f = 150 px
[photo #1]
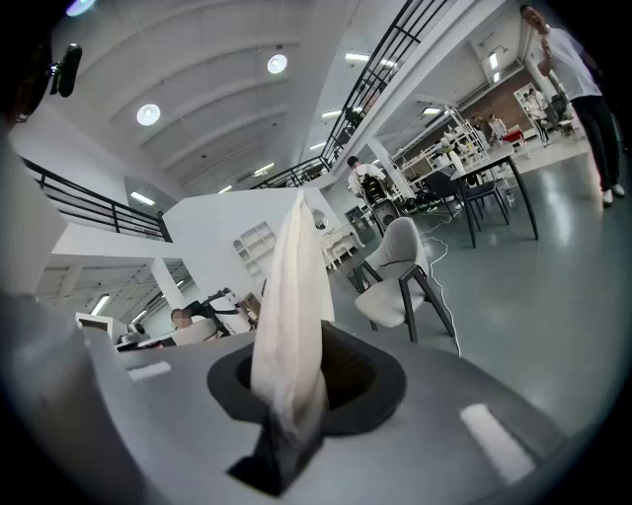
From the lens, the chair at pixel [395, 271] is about 0.99 m away.
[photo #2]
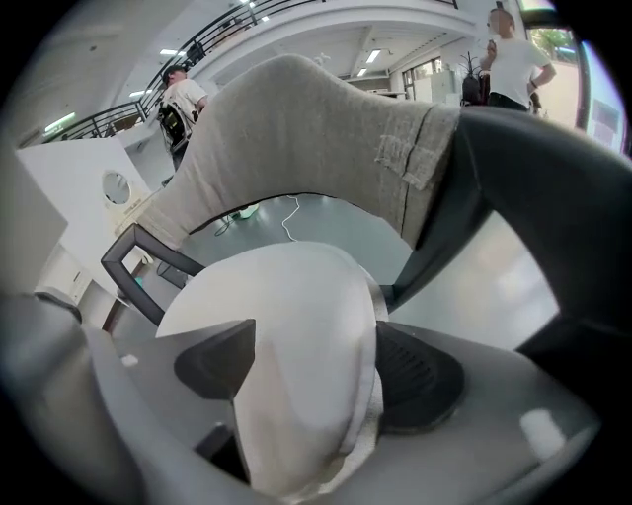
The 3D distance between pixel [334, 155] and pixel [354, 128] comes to 0.05 m.
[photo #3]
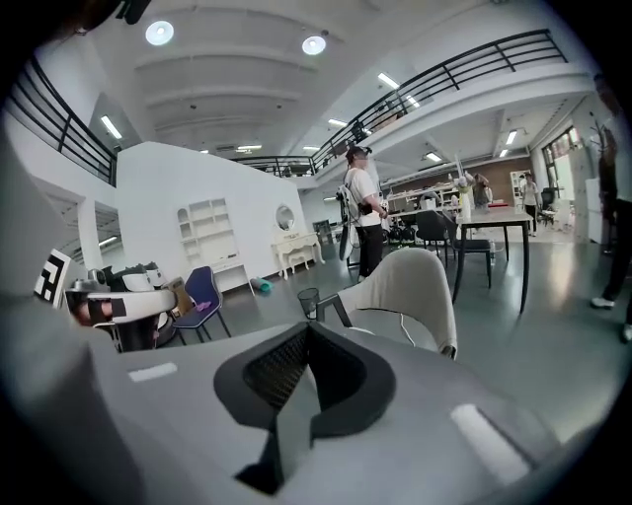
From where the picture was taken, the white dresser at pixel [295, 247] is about 3.07 m away.
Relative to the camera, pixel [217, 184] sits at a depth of 2.51 m.
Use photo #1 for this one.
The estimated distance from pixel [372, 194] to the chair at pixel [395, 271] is 1.33 m.
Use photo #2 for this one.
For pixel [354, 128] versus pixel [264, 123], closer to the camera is pixel [354, 128].
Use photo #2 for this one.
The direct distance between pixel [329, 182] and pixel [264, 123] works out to 0.16 m.
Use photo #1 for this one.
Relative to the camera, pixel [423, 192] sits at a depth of 3.03 m.
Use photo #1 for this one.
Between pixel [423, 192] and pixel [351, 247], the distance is 2.30 m.
